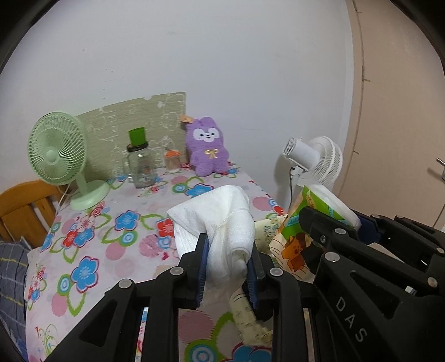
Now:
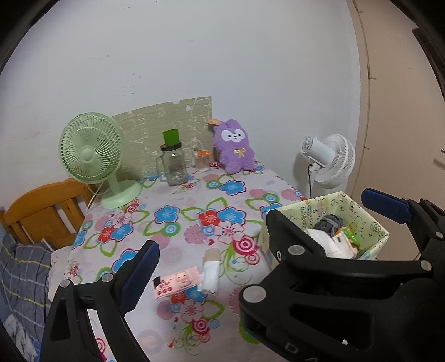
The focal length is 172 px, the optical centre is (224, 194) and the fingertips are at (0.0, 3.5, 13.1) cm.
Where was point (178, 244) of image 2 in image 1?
[132, 256]
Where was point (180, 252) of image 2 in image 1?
[133, 264]
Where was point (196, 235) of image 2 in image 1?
[151, 247]
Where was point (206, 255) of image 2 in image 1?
[156, 272]
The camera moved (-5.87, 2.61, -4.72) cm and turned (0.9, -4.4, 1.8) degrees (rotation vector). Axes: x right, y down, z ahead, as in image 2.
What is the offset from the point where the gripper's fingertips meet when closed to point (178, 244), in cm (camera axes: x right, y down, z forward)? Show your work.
In image 1: (132, 256)
Lens distortion: too large to triangulate
Depth ≈ 35.5 cm
Right of the camera ≈ -10.1 cm
Down from the camera ≈ 11.0 cm
Offset = (right, down, depth) - fingertips = (-10.1, 11.0, 35.5) - (0.0, 3.5, 13.1) = (-10.1, 7.5, 22.4) cm
Between the fingers? no
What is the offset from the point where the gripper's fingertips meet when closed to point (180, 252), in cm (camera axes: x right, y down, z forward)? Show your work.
In image 1: (133, 264)
Lens distortion: too large to triangulate
Depth ≈ 33.8 cm
Right of the camera ≈ -9.2 cm
Down from the camera ≈ 12.0 cm
Offset = (right, down, depth) - fingertips = (-9.2, 12.0, 33.8) - (0.0, 3.5, 13.1) = (-9.2, 8.5, 20.7) cm
Between the fingers? no
